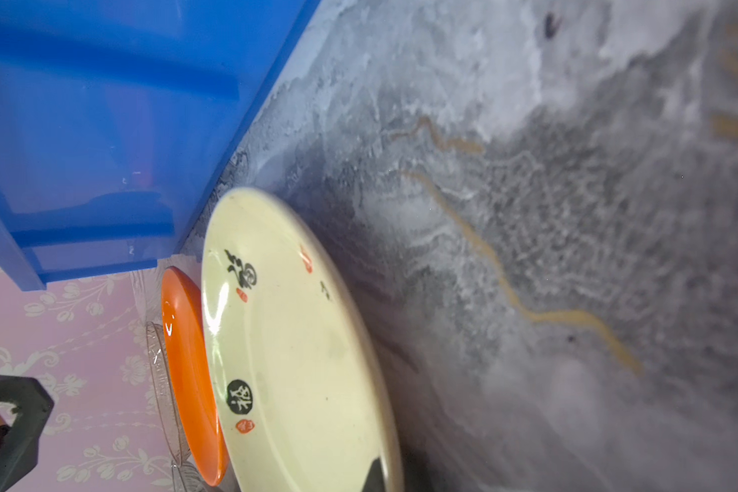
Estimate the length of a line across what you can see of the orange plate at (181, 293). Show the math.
Actual span ≈ 14.8 cm
Edge pixels: (174, 267), (210, 485)
Span in the image = √((210 − 174)² + (485 − 267)²) = 221 px
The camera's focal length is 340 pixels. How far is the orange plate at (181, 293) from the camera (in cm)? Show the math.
Depth = focal length × actual span ÷ span in the image = 340 × 14.8 ÷ 221 = 22.8 cm
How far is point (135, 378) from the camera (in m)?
0.636
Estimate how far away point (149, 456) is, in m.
0.636
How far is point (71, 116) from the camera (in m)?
0.107
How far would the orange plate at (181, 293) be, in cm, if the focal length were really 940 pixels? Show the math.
Depth = focal length × actual span ÷ span in the image = 940 × 14.8 ÷ 221 = 63.0 cm
